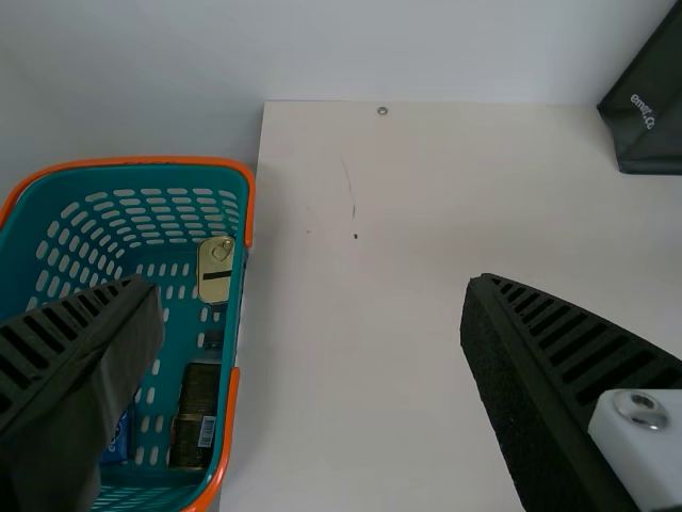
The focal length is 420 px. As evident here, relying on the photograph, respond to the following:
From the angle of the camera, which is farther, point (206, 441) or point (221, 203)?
point (221, 203)

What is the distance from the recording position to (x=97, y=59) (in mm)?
529

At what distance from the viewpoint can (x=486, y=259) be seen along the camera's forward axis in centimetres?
49.1

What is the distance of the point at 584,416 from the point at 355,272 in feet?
1.357

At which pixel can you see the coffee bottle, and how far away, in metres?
[194,417], 0.474 metres

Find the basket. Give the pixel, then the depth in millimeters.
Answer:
[140, 161], 500 millimeters

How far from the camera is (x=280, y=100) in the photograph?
59.7 cm

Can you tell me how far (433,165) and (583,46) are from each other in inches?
9.48

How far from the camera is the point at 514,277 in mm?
481

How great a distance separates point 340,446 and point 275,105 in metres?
0.451

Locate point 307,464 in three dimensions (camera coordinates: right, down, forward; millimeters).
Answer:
(-32, 203, 390)

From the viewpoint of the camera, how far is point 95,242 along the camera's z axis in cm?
55.8

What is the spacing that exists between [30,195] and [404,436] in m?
0.478

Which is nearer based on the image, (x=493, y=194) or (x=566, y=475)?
(x=566, y=475)

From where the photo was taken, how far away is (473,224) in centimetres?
51.2

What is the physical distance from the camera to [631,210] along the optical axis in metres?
0.525

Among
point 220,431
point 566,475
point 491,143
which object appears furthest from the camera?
point 491,143

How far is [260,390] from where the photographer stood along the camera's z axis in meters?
0.420

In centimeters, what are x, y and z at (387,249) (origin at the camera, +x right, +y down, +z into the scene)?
(5.5, 0.0, 49.5)
